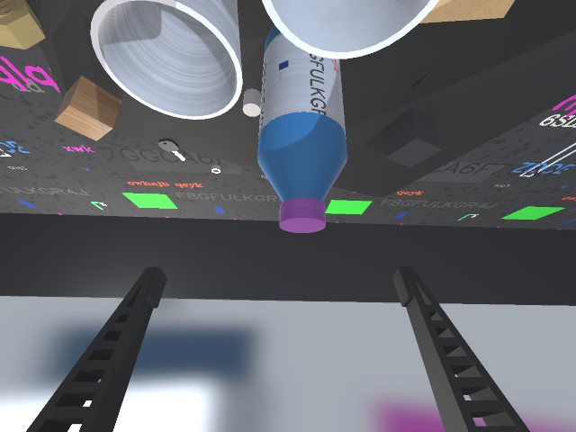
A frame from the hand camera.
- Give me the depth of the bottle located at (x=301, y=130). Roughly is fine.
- The bottle located at (x=301, y=130) sits about 159 mm away.
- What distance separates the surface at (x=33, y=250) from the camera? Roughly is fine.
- About 653 mm.
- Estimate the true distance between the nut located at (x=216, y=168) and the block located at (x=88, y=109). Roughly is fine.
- Close to 170 mm.
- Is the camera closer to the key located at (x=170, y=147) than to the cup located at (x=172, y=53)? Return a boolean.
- false
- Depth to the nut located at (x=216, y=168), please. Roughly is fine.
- It's about 398 mm away.
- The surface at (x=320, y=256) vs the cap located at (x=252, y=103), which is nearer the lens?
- The cap located at (x=252, y=103) is closest.
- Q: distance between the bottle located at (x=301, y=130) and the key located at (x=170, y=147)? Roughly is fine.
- Looks like 256 mm.
